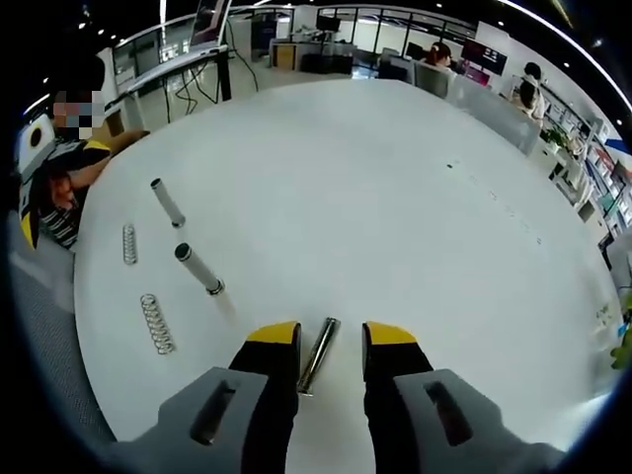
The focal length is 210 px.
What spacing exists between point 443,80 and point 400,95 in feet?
4.17

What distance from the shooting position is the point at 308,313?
14.7cm

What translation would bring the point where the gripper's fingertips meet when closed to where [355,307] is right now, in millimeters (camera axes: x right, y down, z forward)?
(20, -5, 27)

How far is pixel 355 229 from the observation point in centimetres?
19.8

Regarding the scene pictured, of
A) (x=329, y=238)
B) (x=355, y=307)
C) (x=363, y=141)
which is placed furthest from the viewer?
(x=363, y=141)

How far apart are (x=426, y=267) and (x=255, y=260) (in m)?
0.15

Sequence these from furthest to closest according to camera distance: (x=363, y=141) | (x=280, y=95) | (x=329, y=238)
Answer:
(x=280, y=95) > (x=363, y=141) > (x=329, y=238)

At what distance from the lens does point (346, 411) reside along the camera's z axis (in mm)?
103

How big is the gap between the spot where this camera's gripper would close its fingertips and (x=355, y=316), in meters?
0.03

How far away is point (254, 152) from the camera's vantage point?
0.27 m

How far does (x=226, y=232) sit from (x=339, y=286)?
0.379 feet

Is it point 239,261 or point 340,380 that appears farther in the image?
point 239,261

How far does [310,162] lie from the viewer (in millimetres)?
259

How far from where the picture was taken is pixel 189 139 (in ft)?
0.97

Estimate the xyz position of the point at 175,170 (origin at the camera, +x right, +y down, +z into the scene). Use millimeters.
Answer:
(-218, -93, 240)

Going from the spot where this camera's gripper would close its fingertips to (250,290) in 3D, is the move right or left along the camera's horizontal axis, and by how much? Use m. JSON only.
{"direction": "left", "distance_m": 0.062}

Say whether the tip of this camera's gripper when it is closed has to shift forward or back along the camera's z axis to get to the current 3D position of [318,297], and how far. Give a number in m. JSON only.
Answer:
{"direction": "forward", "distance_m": 0.029}

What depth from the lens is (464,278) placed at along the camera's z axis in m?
0.17

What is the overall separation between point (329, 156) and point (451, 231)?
7.20 inches

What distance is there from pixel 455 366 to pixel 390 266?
11.0 cm

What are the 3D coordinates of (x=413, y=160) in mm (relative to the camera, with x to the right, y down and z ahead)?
(137, -113, 289)

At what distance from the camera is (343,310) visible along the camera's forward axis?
15.0 centimetres

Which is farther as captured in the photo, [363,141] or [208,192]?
[363,141]

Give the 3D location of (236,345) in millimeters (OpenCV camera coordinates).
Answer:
(-63, 81, 126)

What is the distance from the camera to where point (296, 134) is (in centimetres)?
30.5

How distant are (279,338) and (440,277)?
155 millimetres

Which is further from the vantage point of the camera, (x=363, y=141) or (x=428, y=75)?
(x=428, y=75)
